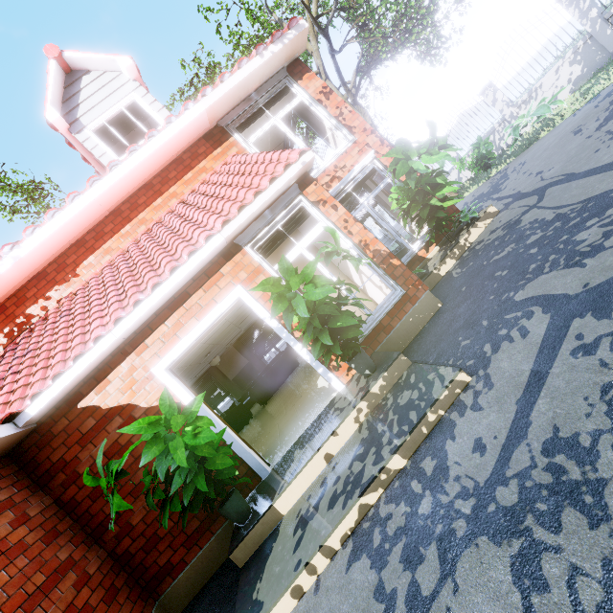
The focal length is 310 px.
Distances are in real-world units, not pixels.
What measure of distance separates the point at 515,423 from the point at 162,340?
4.28 meters

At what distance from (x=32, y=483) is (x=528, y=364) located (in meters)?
5.89

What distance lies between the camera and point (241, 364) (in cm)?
1608

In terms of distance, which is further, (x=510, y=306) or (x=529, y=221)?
(x=529, y=221)

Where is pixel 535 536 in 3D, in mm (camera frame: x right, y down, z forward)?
(1117, 1121, 1492)

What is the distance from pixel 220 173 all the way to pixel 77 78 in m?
4.28

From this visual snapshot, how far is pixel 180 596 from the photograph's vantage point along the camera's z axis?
408 centimetres

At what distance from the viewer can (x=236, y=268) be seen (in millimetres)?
4754

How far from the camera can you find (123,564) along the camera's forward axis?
4.05m

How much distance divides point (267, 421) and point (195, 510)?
14.4ft

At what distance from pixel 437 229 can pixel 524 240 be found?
102 inches

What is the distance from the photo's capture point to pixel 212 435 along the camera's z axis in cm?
306

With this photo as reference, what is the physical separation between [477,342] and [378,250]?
230 cm

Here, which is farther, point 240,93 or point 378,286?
point 240,93

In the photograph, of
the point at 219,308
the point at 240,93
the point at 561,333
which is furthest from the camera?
the point at 240,93

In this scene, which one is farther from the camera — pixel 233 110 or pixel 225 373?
pixel 225 373

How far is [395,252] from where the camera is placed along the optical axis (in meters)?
11.2

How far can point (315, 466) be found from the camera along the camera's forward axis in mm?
3561

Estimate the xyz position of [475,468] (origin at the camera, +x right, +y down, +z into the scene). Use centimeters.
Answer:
(114, 110, 207)

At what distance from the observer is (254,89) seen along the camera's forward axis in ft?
24.3

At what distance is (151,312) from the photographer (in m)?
4.45

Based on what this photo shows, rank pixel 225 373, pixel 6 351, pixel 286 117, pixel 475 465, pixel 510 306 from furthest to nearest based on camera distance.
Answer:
1. pixel 225 373
2. pixel 286 117
3. pixel 6 351
4. pixel 510 306
5. pixel 475 465

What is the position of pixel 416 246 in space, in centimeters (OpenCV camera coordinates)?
(267, -146, 746)
